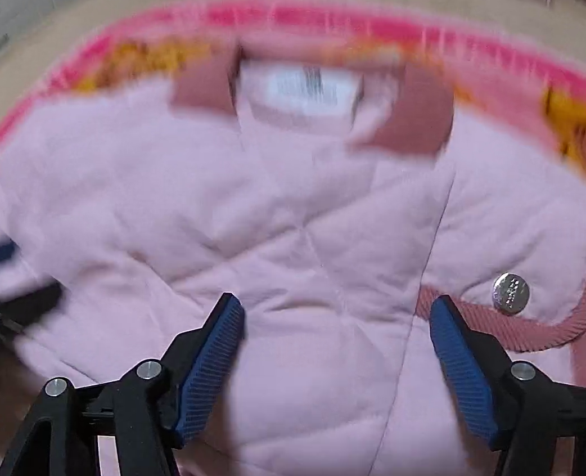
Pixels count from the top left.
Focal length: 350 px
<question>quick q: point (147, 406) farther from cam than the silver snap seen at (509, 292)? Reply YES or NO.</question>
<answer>NO</answer>
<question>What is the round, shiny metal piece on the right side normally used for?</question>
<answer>Fastening clothing closed.</answer>
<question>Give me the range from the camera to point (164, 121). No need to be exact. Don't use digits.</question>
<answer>eighteen centimetres</answer>
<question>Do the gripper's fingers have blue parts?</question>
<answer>Yes, they do.</answer>
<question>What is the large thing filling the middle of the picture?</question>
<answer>It is a pale pink piece of clothing that looks like a jacket.</answer>
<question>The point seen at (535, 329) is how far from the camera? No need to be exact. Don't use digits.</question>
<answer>eleven centimetres</answer>
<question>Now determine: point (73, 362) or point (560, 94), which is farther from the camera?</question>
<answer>point (560, 94)</answer>
